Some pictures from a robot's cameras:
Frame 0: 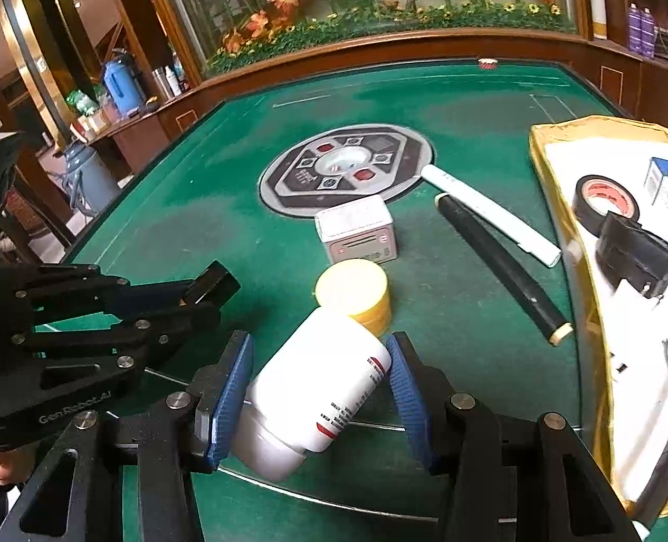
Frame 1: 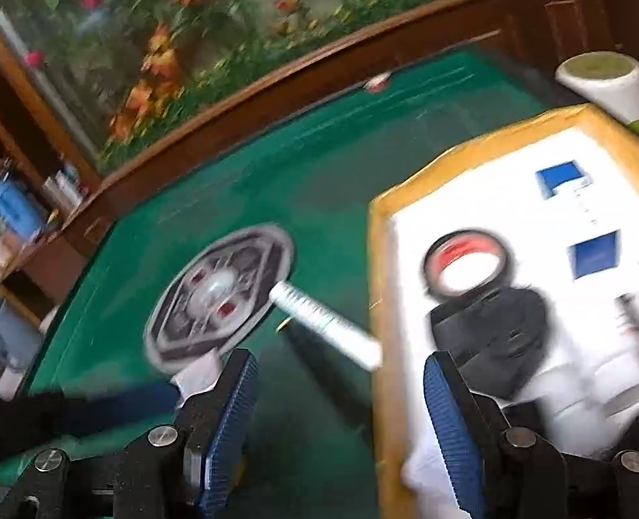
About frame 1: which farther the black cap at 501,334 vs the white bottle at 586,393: the black cap
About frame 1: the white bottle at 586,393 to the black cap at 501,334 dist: 55 millimeters
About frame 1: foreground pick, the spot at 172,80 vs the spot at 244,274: the spot at 244,274
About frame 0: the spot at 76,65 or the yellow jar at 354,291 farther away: the spot at 76,65
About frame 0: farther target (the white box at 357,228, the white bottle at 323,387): the white box
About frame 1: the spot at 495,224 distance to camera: 261 millimeters
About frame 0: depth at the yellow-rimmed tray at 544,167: 205 millimeters
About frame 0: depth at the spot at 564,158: 222 millimeters
